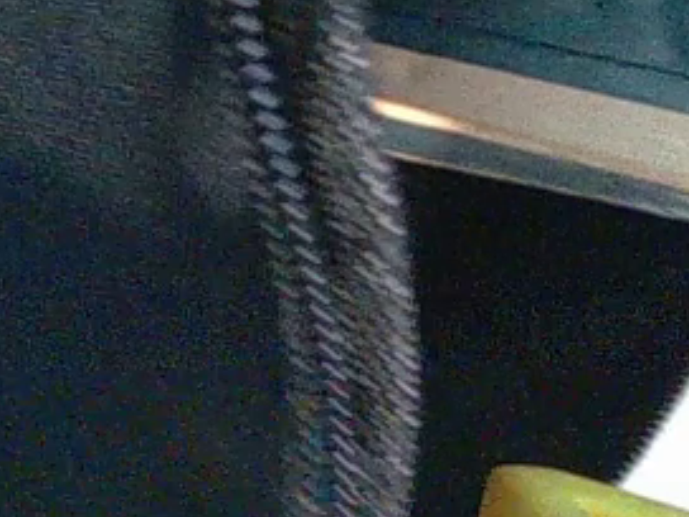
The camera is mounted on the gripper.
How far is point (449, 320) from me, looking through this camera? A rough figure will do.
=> 17cm
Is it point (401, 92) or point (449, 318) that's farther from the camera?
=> point (449, 318)
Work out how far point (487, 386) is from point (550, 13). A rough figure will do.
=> 8cm
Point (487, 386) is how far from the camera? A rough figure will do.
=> 17cm
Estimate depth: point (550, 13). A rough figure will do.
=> 9cm
